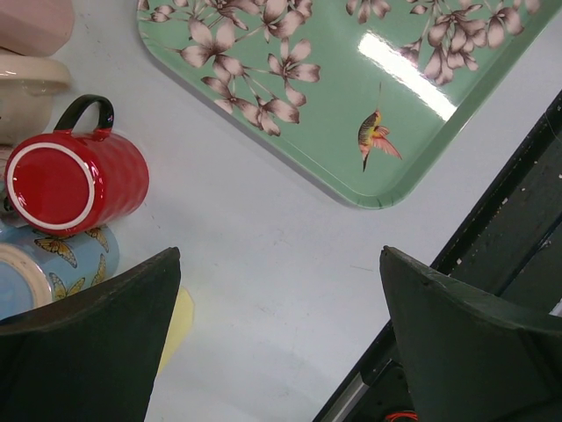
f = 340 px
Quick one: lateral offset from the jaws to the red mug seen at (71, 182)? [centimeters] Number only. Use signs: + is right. -16.4
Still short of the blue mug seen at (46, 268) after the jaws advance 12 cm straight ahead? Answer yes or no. No
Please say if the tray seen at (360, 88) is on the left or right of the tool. right
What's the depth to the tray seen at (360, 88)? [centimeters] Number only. 32.6
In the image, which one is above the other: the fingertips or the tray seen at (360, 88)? The tray seen at (360, 88)
